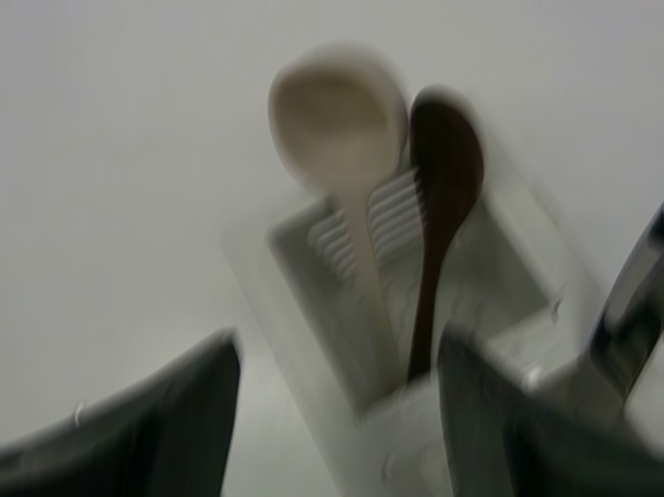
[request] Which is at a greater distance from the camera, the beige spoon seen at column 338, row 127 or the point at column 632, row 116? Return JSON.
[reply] {"answer": "point at column 632, row 116"}
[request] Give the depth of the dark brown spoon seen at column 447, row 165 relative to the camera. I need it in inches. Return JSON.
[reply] {"answer_in": 7.9}
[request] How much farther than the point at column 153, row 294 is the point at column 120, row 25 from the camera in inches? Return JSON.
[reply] {"answer_in": 2.8}
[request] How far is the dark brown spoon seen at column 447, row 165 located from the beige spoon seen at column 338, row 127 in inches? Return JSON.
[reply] {"answer_in": 1.5}
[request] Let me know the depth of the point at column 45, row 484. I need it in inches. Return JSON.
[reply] {"answer_in": 2.4}
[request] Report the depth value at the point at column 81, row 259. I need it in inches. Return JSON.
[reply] {"answer_in": 15.5}
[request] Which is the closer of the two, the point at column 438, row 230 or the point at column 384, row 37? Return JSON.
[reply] {"answer": "point at column 438, row 230"}
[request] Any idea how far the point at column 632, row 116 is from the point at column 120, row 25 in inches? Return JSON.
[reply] {"answer_in": 13.8}
